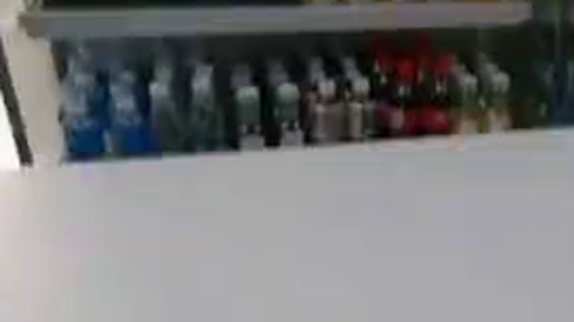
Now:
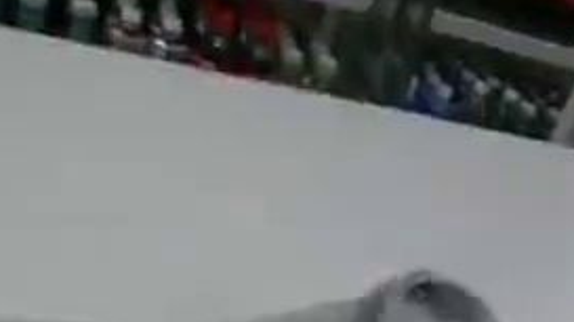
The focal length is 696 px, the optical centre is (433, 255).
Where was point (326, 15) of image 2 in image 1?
[485, 35]
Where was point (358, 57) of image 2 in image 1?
[527, 66]
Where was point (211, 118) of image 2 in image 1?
[518, 181]
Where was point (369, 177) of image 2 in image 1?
out of view
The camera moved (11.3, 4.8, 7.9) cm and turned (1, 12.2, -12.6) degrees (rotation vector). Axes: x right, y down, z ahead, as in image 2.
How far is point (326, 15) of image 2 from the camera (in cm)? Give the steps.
Same point in image 1: (485, 35)
Lens distortion: small
Without the rotation = (485, 35) rotated by (-1, -12.2, 12.6) degrees = (383, 49)
Parallax in x = 383 − 326 = 57 px
Pixels from centre = 383 − 433 = -50 px
Depth = (focal length × move right − pixels from centre × move ahead) / parallax = (696 × 11.3 − (-50) × 7.9) / 57 = (7864.8 − (-395)) / 57 = 8259.8 / 57 = 144.9 cm
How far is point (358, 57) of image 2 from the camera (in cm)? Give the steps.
Same point in image 1: (527, 66)
Lens distortion: small
Without the rotation = (527, 66) rotated by (-1, -12.2, 12.6) degrees = (416, 90)
Parallax in x = 416 − 358 = 58 px
Pixels from centre = 416 − 433 = -17 px
Depth = (focal length × move right − pixels from centre × move ahead) / parallax = (696 × 11.3 − (-17) × 7.9) / 58 = (7864.8 − (-134.3)) / 58 = 7999.1 / 58 = 137.9 cm
